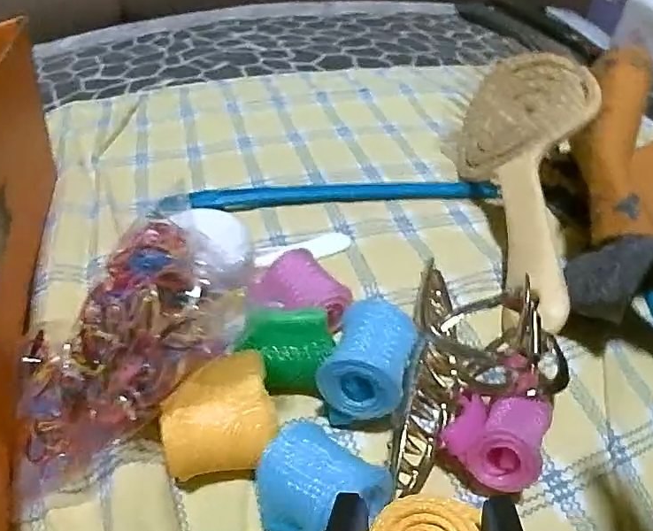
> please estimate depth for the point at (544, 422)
Maybe 15.4 centimetres.
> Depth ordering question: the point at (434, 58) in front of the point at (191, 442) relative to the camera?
no
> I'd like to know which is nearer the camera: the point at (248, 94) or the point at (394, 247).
the point at (394, 247)
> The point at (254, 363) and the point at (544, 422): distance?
They're about 9.0 centimetres apart.
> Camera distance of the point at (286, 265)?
20.3 centimetres or so.
